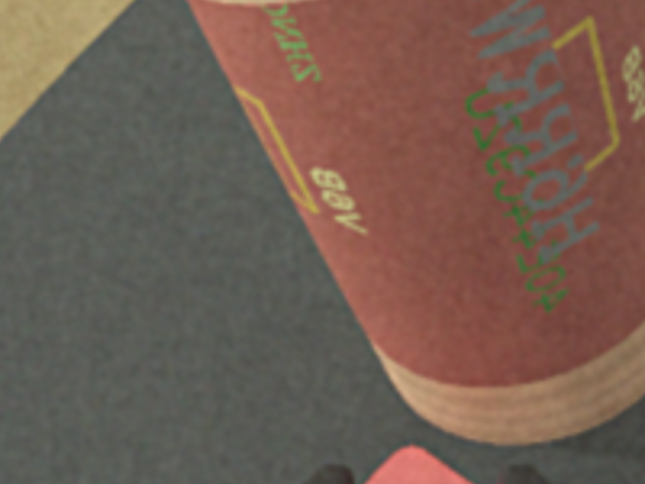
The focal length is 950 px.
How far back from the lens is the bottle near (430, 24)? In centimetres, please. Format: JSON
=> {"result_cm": 8.9}
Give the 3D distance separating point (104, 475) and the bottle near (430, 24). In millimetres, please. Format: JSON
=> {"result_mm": 110}
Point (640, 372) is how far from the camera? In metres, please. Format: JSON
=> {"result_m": 0.131}
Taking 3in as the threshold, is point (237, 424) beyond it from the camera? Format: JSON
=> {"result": true}
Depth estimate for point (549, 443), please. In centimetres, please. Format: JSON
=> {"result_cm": 13.6}
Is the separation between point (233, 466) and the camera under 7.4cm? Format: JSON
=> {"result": false}
